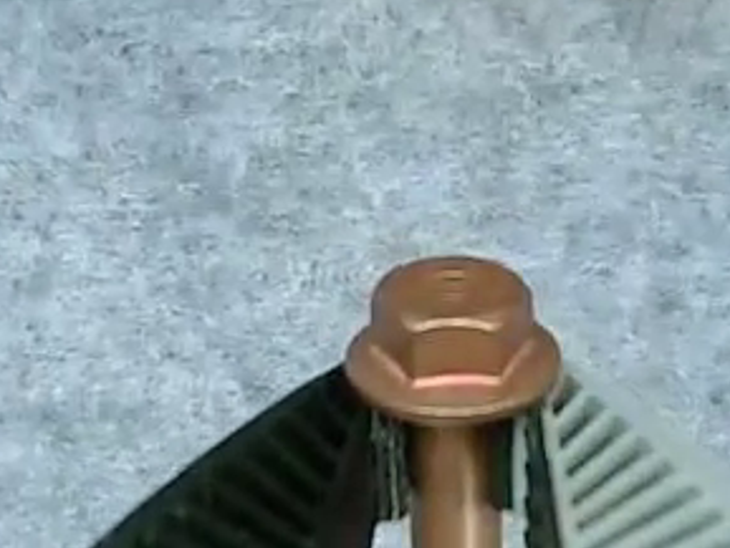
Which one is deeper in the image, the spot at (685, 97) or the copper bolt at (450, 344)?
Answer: The spot at (685, 97)
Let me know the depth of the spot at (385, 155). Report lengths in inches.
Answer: Around 7 in
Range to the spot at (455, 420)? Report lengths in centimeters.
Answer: Around 11 cm
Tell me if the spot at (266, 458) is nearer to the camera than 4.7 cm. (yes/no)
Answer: No
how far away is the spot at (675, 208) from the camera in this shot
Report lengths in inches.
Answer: Around 7 in
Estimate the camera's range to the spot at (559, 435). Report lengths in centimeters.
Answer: Around 11 cm
